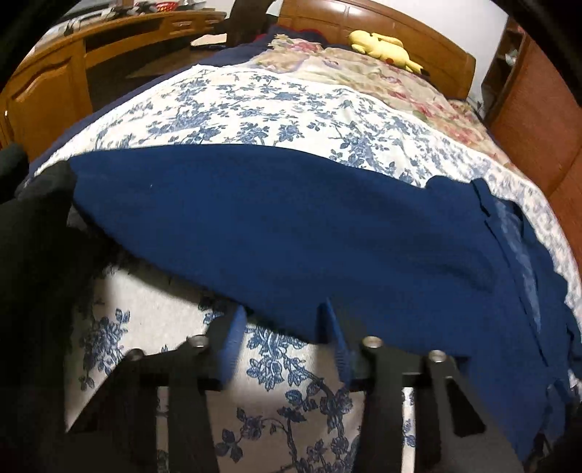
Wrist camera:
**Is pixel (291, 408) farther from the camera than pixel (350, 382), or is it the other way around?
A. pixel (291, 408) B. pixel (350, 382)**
A.

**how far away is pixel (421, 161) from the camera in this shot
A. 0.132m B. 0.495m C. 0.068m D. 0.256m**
D.

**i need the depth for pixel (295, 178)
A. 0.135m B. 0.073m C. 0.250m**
A.

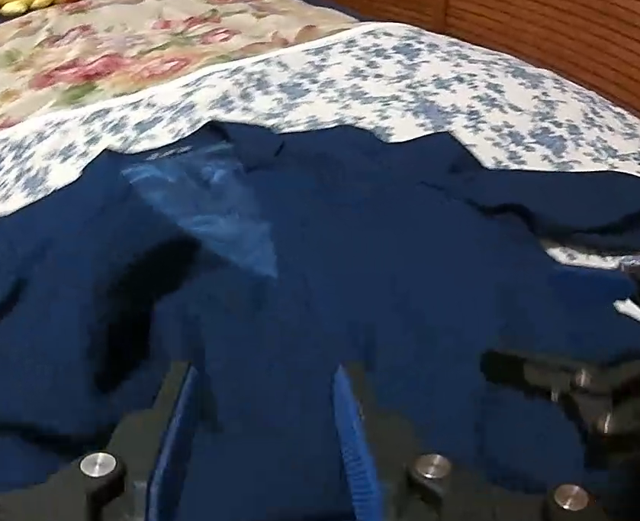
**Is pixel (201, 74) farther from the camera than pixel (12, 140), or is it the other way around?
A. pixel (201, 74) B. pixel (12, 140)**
A.

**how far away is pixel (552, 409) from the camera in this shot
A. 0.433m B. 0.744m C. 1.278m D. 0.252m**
D.

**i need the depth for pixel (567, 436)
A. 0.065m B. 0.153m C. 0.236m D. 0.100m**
C.

